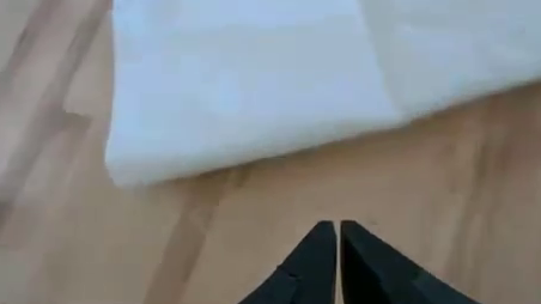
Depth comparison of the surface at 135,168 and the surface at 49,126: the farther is the surface at 49,126.
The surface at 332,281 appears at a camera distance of 7.1cm.
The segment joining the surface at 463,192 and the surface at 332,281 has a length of 9.5cm.
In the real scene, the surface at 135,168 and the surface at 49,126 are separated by 8.4cm, point to point.
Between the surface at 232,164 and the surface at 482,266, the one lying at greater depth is the surface at 232,164.
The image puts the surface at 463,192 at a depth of 14.1cm.
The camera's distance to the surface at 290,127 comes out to 16.5cm.
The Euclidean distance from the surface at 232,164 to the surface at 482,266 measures 10.7cm.
